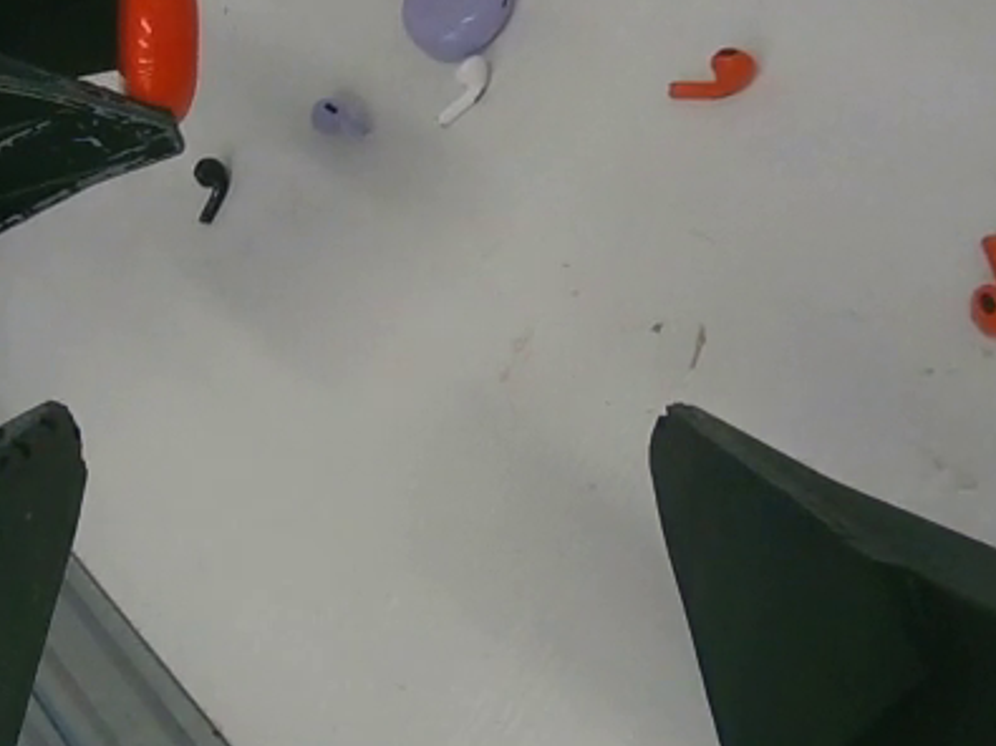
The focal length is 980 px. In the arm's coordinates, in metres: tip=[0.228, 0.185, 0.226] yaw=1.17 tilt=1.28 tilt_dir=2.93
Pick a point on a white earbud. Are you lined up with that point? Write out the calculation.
White earbud: at (470, 71)
Where the gripper would land, going straight down: (729, 543)
Gap right in the image ≈ -0.081 m
Gap up in the image ≈ 0.198 m
Image right, in the arm's axes = (cos(yaw), sin(yaw)) = (cos(1.17), sin(1.17)) = (0.390, 0.921)
Image up, in the arm's axes = (-sin(yaw), cos(yaw)) = (-0.921, 0.390)
Move = gap right × image right + gap up × image up = -0.081 × (0.390, 0.921) + 0.198 × (-0.921, 0.390) = (-0.214, 0.003) m
New position = tip + move = (0.228, 0.185) + (-0.214, 0.003) = (0.014, 0.188) m
Distance to move = √((-0.214)² + 0.003²) = 0.214 m
Lined up (within 0.02 m)? 0.214 ≥ 0.02, so no
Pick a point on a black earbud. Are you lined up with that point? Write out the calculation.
Black earbud: at (213, 172)
Where the gripper would land, going straight down: (729, 543)
Gap right in the image ≈ -0.224 m
Gap up in the image ≈ 0.192 m
Image right, in the arm's axes = (cos(yaw), sin(yaw)) = (cos(1.17), sin(1.17)) = (0.390, 0.921)
Image up, in the arm's axes = (-sin(yaw), cos(yaw)) = (-0.921, 0.390)
Move = gap right × image right + gap up × image up = -0.224 × (0.390, 0.921) + 0.192 × (-0.921, 0.390) = (-0.264, -0.131) m
New position = tip + move = (0.228, 0.185) + (-0.264, -0.131) = (-0.036, 0.054) m
Distance to move = √((-0.264)² + (-0.131)²) = 0.295 m
Lined up (within 0.02 m)? 0.295 ≥ 0.02, so no
